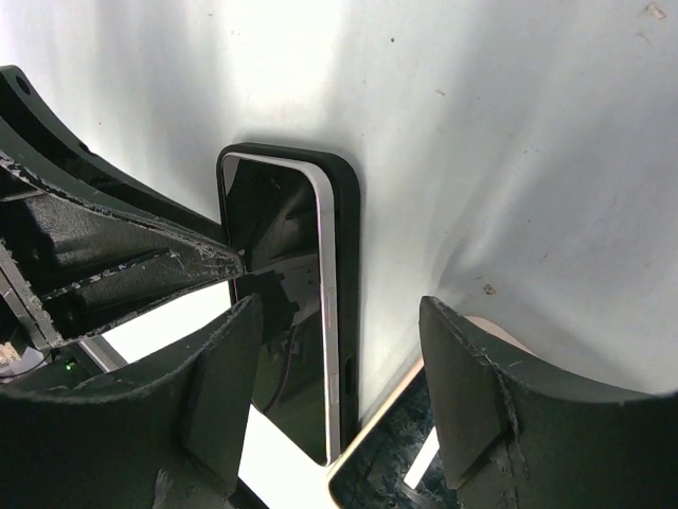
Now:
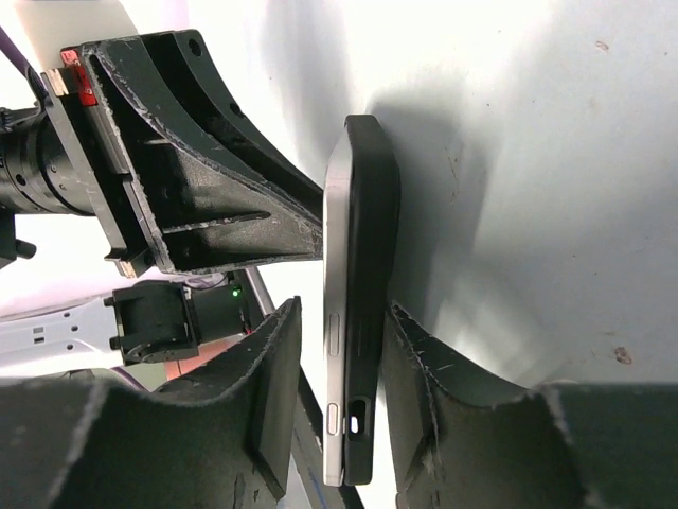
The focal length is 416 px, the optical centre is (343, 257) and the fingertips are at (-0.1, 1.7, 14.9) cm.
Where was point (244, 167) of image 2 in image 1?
[130, 207]
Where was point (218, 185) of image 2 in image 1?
[102, 233]
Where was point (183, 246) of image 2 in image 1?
[66, 310]
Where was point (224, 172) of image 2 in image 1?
[116, 215]
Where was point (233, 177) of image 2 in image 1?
[127, 219]
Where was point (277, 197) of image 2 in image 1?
[175, 230]
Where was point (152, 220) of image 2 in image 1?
[25, 289]
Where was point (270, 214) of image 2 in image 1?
[168, 249]
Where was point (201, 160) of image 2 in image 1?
[89, 207]
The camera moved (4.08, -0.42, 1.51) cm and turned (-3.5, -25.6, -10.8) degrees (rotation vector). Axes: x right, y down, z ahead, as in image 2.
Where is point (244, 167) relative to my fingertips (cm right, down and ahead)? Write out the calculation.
Match in image 1: (130, 207)
Lens distortion: small
With the camera's turn undone = (130, 207) rotated by (3.5, 25.6, 10.8) degrees = (344, 169)
Shift in x = 344 - 244 = 100 px
Pixels from centre = 344 - 343 = 1 px
Depth = (focal length × move right - pixels from centre × move ahead) / shift = (416 × 4.08 - 1 × 1.51) / 100 = (1697.28 - 1.51) / 100 = 1695.77 / 100 = 17.0 cm
Right of the camera = (x - centre x) × depth / focal length = (244 - 343) × 17.0 / 416 = -4.0 cm
Down from the camera = (y - centre y) × depth / focal length = (167 - 257) × 17.0 / 416 = -3.7 cm
From the fingertips = (right, down, depth) - fingertips = (-4.0, -3.7, 17.0) - (-0.1, 1.7, 14.9) = (-3.9, -5.4, 2.1) cm
Between the fingers? no
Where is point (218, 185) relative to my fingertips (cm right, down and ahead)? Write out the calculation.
Match in image 1: (102, 233)
Lens distortion: small
With the camera's turn undone = (102, 233) rotated by (3.5, 25.6, 10.8) degrees = (318, 189)
Shift in x = 318 - 218 = 100 px
Pixels from centre = 318 - 343 = -25 px
Depth = (focal length × move right - pixels from centre × move ahead) / shift = (416 × 4.08 - (-25) × 1.51) / 100 = (1697.28 - (-37.75)) / 100 = 1735.03 / 100 = 17.4 cm
Right of the camera = (x - centre x) × depth / focal length = (218 - 343) × 17.4 / 416 = -5.2 cm
Down from the camera = (y - centre y) × depth / focal length = (185 - 257) × 17.4 / 416 = -3.0 cm
From the fingertips = (right, down, depth) - fingertips = (-5.2, -3.0, 17.4) - (-0.1, 1.7, 14.9) = (-5.1, -4.7, 2.5) cm
Between the fingers? no
